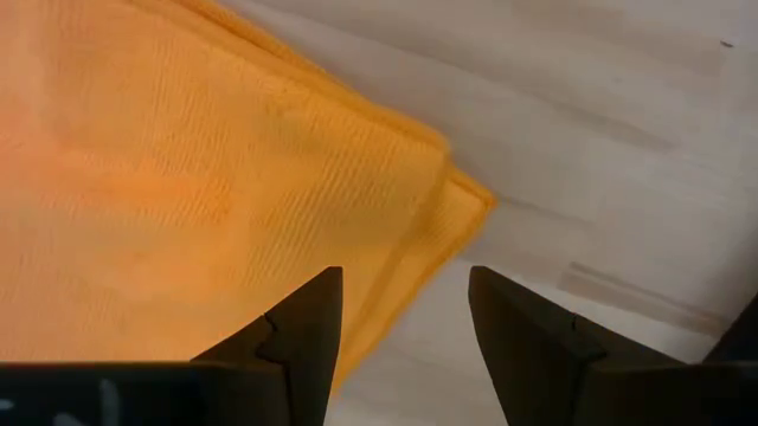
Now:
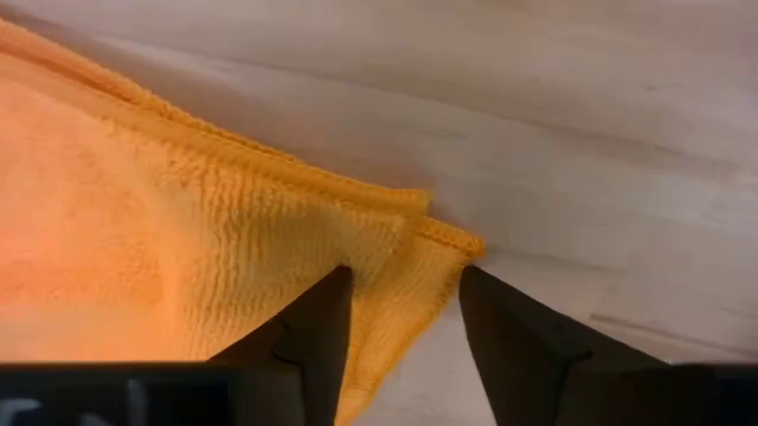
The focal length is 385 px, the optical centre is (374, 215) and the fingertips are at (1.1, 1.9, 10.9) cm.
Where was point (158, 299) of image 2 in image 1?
[232, 226]
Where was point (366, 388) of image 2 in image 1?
[382, 320]
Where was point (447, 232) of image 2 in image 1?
[469, 183]
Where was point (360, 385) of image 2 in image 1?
[378, 315]
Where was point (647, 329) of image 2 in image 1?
[618, 282]
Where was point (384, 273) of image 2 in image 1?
[416, 216]
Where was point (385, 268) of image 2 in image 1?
[418, 210]
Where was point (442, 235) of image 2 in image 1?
[466, 184]
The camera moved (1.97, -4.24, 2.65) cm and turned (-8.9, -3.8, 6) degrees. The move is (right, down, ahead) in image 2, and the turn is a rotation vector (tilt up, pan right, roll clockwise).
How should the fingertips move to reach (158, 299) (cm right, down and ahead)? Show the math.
Match in image 1: (232, 226)
Lens distortion: small
Without the rotation = (232, 226) rotated by (8.9, 3.8, -6) degrees = (259, 180)
Shift in y = 180 - 299 = -119 px
Pixels from centre = 180 - 215 = -35 px
Depth = (focal length · move down - pixels from centre · move ahead) / shift = (385 · (-4.24) - (-35) · 2.65) / (-119) = (-1632.4 - (-92.75)) / (-119) = -1539.65 / (-119) = 12.9 cm
Right of the camera = (x - centre x) · depth / focal length = (158 - 374) · 12.9 / 385 = -7.2 cm
Down from the camera = (y - centre y) · depth / focal length = (299 - 215) · 12.9 / 385 = 2.8 cm
From the fingertips = (right, down, depth) - fingertips = (-7.2, 2.8, 12.9) - (1.1, 1.9, 10.9) = (-8.3, 0.9, 2.0) cm
Between the fingers? no
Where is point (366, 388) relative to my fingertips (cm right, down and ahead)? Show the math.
Match in image 1: (382, 320)
Lens distortion: small
Without the rotation = (382, 320) rotated by (8.9, 3.8, -6) degrees = (415, 256)
Shift in y = 256 - 388 = -132 px
Pixels from centre = 256 - 215 = 41 px
Depth = (focal length · move down - pixels from centre · move ahead) / shift = (385 · (-4.24) - 41 · 2.65) / (-132) = (-1632.4 - 108.65) / (-132) = -1741.05 / (-132) = 13.2 cm
Right of the camera = (x - centre x) · depth / focal length = (366 - 374) · 13.2 / 385 = -0.3 cm
Down from the camera = (y - centre y) · depth / focal length = (388 - 215) · 13.2 / 385 = 5.9 cm
From the fingertips = (right, down, depth) - fingertips = (-0.3, 5.9, 13.2) - (1.1, 1.9, 10.9) = (-1.4, 4.0, 2.3) cm
Between the fingers? no
